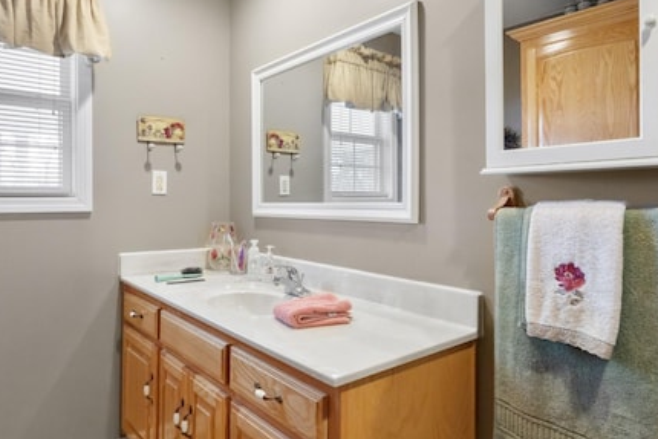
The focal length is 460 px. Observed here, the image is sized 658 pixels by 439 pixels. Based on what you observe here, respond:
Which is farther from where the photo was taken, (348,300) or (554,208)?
(348,300)

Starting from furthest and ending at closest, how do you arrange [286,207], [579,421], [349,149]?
[286,207] → [349,149] → [579,421]

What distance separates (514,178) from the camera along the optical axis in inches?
50.7

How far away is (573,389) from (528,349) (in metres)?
0.12

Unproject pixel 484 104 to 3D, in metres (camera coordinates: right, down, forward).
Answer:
(0.46, -0.34, 1.34)

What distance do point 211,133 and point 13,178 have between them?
941 millimetres

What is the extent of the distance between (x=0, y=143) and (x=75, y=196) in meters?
0.36

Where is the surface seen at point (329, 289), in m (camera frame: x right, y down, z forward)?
(0.00, 0.29, 1.88)

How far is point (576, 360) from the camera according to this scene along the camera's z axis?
1067 millimetres

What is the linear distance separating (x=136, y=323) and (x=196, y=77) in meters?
1.30

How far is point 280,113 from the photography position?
2167 mm

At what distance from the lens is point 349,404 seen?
104 centimetres

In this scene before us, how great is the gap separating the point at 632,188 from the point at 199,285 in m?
1.66

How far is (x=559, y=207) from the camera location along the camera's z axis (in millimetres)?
1090

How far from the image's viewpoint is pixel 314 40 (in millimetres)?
1972

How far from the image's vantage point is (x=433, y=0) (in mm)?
1472

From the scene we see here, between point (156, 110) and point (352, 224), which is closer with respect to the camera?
point (352, 224)

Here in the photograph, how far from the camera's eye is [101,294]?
2.21m

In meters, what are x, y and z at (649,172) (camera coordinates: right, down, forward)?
(0.73, -0.11, 1.03)

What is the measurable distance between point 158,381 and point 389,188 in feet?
3.94

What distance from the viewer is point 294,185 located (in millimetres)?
2100

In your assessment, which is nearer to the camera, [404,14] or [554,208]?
[554,208]

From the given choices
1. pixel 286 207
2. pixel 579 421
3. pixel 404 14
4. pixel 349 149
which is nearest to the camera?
pixel 579 421
